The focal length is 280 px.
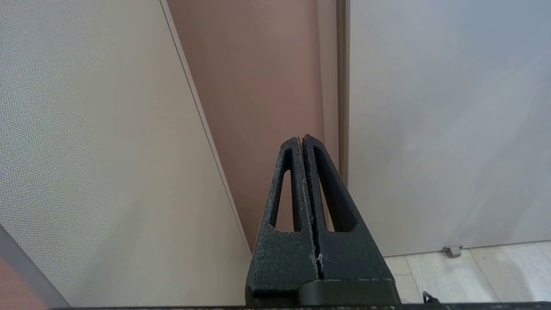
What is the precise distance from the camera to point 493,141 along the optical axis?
1.967 ft

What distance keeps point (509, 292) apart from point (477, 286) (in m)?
0.07

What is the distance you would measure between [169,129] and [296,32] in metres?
0.29

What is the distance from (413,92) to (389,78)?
0.06 metres

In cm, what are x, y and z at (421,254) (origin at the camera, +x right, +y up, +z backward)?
(44.9, -29.3, -85.6)

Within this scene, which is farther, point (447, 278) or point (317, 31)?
point (447, 278)

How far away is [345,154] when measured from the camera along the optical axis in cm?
64.8

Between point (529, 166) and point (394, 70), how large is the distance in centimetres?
42.1

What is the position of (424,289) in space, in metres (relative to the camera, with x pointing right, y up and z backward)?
(0.429, -0.376, -0.799)

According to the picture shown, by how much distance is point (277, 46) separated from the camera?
540mm

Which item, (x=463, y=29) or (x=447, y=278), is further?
(x=447, y=278)

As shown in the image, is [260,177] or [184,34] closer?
[184,34]

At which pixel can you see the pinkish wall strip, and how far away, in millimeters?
[258,86], 590 millimeters

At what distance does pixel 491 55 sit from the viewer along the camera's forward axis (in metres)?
0.50

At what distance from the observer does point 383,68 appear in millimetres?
523

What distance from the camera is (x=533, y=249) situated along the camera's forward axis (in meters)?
0.81

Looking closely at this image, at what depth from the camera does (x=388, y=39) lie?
49.2cm

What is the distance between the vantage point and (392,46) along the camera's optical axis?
1.635ft
